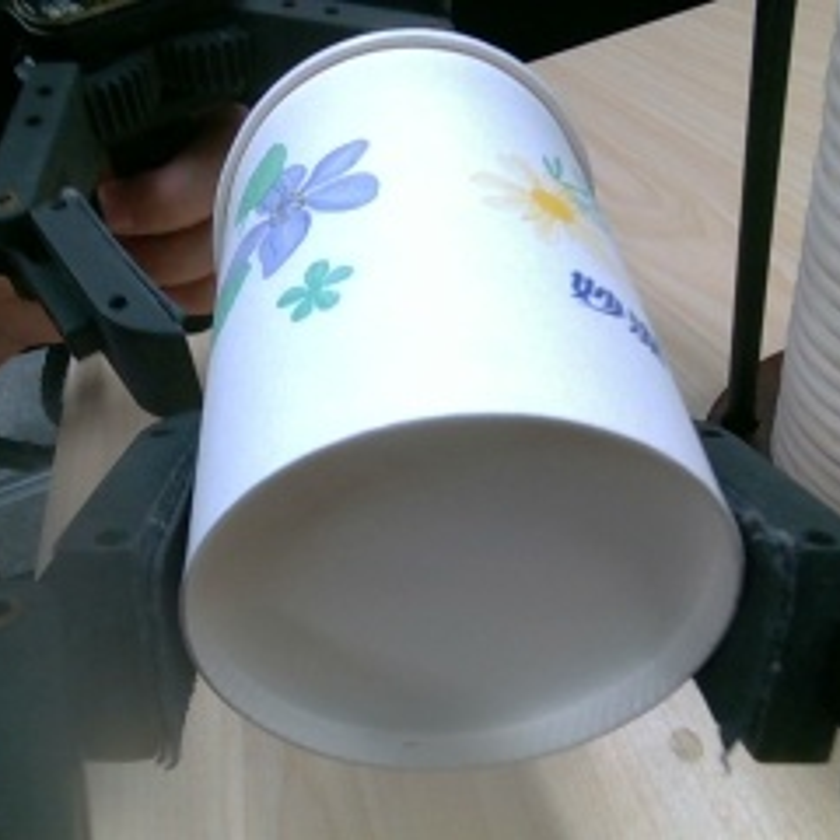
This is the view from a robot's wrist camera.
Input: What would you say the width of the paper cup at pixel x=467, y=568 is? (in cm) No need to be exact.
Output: 4 centimeters
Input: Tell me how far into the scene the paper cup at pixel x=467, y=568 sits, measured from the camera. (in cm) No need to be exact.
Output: 7 centimeters
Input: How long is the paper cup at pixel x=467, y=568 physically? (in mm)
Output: 83 millimeters
